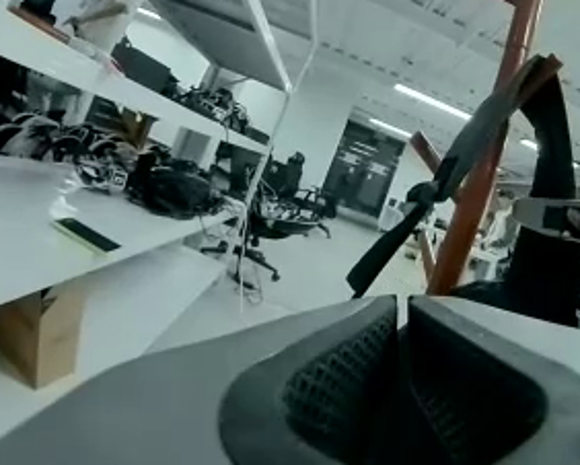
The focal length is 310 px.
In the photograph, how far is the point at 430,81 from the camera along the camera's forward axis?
3.72m

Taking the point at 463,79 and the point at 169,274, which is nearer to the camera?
the point at 169,274

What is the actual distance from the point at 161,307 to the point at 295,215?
4.700 feet

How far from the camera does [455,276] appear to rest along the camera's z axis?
30.8 centimetres

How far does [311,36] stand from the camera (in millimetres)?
1824

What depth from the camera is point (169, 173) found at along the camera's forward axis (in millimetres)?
1363

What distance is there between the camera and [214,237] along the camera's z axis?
9.111 ft

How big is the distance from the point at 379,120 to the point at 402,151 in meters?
0.65

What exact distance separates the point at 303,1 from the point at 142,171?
1180 millimetres

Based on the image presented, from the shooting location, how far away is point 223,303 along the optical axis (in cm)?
230.6

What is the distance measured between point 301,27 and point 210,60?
641 millimetres

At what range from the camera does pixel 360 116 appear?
4.84 m

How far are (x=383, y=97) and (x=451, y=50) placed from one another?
1.62 m

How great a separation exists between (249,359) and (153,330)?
1.51 metres

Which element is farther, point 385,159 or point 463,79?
point 385,159

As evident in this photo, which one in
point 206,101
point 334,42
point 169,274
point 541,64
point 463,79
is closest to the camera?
point 541,64

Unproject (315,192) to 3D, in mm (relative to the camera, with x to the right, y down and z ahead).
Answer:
(402, -644, 5142)

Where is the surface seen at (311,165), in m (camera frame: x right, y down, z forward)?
(0.323, -1.075, 5.069)

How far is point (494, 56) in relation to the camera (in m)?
2.28

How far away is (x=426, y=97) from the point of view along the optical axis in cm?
375.3

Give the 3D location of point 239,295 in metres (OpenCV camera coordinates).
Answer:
(-0.383, 0.473, 2.513)

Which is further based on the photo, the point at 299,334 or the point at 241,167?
the point at 241,167

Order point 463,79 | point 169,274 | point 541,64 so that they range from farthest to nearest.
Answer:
point 463,79 > point 169,274 > point 541,64
